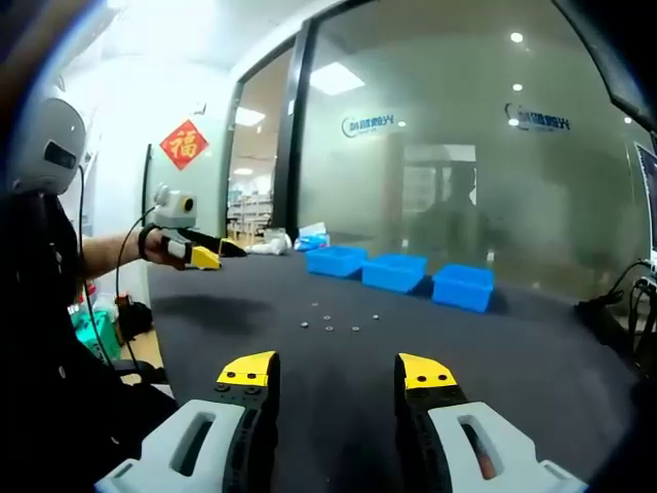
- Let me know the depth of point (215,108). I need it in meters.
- Looks like 1.344 m.
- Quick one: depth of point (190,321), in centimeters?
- 25.3 cm, roughly.
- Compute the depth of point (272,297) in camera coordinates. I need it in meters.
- I'd say 0.383 m.
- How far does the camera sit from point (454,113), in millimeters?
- Estimated at 526 mm.
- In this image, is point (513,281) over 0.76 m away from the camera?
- No.
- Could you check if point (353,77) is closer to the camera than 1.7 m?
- Yes.
